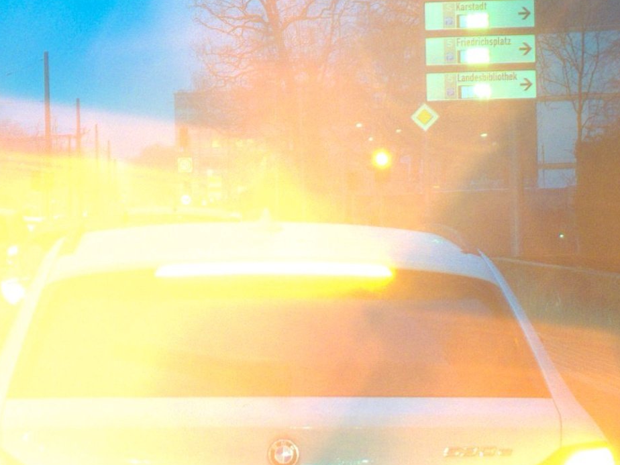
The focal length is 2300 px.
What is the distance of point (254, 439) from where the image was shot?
17.0 feet

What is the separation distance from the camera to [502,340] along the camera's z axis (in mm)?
5266

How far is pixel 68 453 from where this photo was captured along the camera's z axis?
5.17 m

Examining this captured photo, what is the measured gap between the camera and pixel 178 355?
5.21 m

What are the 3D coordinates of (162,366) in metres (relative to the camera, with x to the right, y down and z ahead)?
(-0.33, 0.30, 5.19)

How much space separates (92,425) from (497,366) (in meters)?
0.92

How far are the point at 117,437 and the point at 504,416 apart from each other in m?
0.87

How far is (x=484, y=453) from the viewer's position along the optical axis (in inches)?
206

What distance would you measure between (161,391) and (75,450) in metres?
0.24

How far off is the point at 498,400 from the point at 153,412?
776 mm

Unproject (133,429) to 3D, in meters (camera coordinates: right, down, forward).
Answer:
(-0.40, 0.44, 5.17)

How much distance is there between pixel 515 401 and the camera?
5.16 meters

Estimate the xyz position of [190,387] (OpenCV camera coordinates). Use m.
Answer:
(-0.27, 0.35, 5.21)

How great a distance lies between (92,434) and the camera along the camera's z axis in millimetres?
5184

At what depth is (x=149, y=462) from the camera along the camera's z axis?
5.15 metres

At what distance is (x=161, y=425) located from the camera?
5.20 metres

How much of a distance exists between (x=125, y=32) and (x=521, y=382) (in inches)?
47.3
